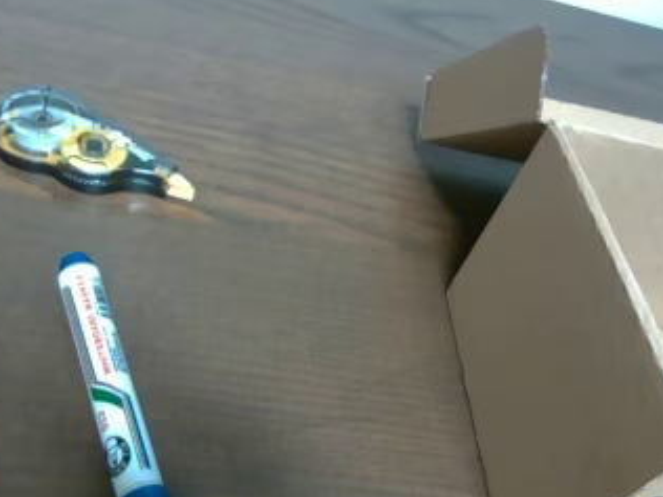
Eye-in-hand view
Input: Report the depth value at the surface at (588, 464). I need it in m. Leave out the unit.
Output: 0.203
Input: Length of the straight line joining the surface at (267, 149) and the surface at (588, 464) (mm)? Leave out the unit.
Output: 224
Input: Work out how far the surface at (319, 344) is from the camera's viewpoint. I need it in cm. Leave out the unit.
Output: 27.9
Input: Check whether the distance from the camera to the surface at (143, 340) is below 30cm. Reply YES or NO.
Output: YES
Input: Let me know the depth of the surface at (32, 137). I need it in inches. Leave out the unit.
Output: 11.7
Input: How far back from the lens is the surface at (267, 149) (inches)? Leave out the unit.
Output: 14.1
